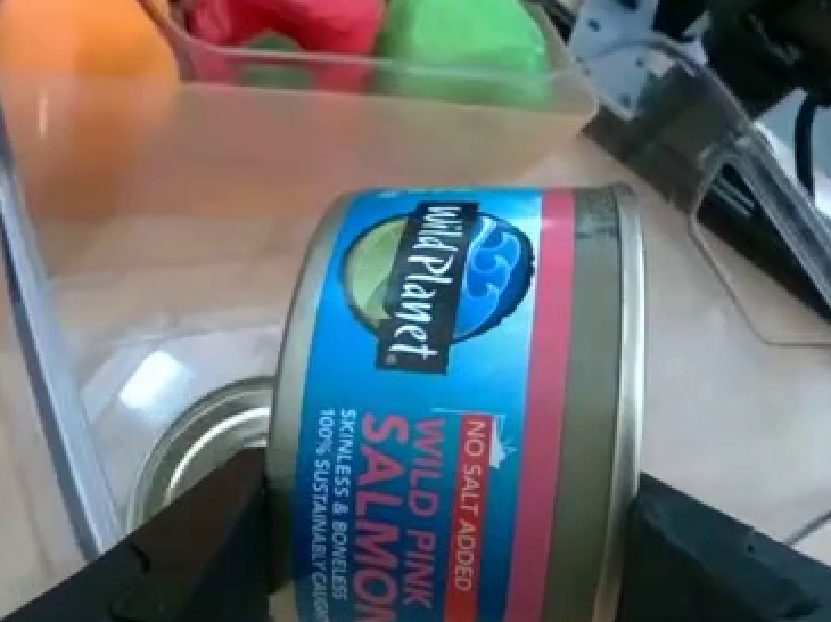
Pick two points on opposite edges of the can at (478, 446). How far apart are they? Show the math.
Physical size ≈ 4.2 cm
Endpoints: (273, 428), (633, 460)
Size in the image = √((633 - 273)² + (460 - 428)²) = 361 px
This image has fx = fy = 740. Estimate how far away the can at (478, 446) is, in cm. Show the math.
Distance from the camera = focal length · physical size / size in the image = 740 · 4.2 / 361 = 8.6 cm
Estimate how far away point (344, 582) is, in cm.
8.9
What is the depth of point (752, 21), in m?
0.359
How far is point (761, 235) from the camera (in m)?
0.425
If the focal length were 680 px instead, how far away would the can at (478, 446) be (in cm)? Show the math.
Distance from the camera = focal length · physical size / size in the image = 680 · 4.2 / 361 = 7.9 cm
